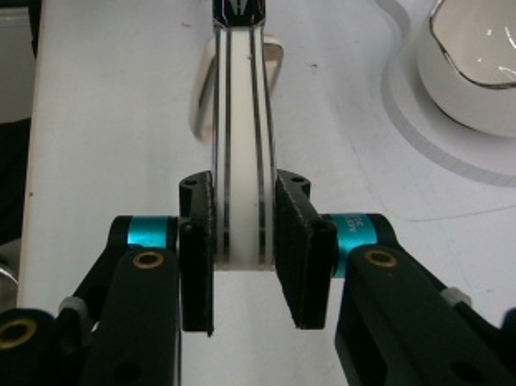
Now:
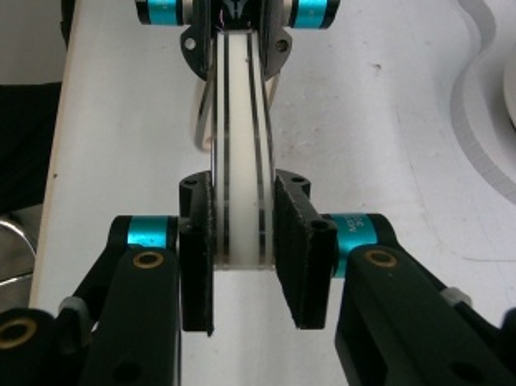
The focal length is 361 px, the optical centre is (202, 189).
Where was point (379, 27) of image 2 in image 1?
[312, 32]
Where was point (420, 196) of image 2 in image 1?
[363, 172]
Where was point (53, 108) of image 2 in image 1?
[27, 141]
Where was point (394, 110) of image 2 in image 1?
[332, 101]
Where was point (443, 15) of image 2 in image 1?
[367, 17]
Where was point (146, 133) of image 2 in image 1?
[112, 146]
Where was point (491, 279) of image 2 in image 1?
[434, 235]
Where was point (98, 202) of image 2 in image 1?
[73, 212]
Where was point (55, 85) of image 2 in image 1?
[27, 120]
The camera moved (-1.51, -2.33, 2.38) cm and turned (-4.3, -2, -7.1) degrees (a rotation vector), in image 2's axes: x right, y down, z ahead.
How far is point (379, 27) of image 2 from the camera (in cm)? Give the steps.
In image 1: (312, 32)
Lens distortion: small
With the camera's turn undone = (312, 32) rotated by (4.3, 2, 7.1) degrees = (351, 13)
Shift in x = 351 − 379 = -28 px
Pixels from centre = 351 − 202 = 149 px
Depth = (focal length × move right − pixels from centre × move ahead) ÷ shift = (361 × (-1.51) − 149 × 2.38) ÷ (-28) = (-545.11 − 354.62) ÷ (-28) = -899.73 ÷ (-28) = 32.1 cm
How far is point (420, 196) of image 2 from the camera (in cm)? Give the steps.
In image 1: (363, 172)
Lens distortion: small
With the camera's turn undone = (363, 172) rotated by (4.3, 2, 7.1) degrees = (382, 166)
Shift in x = 382 − 420 = -38 px
Pixels from centre = 382 − 202 = 180 px
Depth = (focal length × move right − pixels from centre × move ahead) ÷ shift = (361 × (-1.51) − 180 × 2.38) ÷ (-38) = (-545.11 − 428.4) ÷ (-38) = -973.51 ÷ (-38) = 25.6 cm
